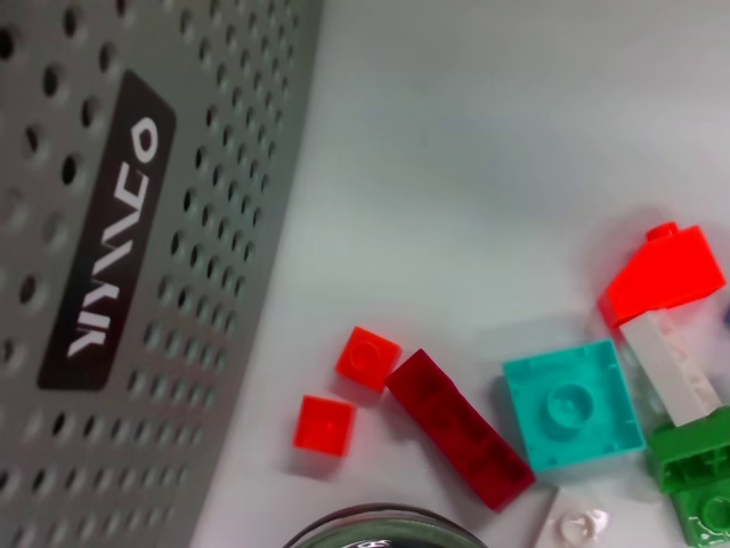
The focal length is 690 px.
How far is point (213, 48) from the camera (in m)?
0.154
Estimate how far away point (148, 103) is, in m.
0.131
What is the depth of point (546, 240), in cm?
21.9
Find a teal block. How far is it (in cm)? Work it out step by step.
Position in the image: (569, 404)
Edges: (517, 419), (629, 393)
Apparent size = √((629 - 517)² + (419 - 393)²) = 115 px
Actual size ≈ 3.1 cm
Depth = focal length · actual size / apparent size = 690 · 3.1 / 115 = 18.6 cm
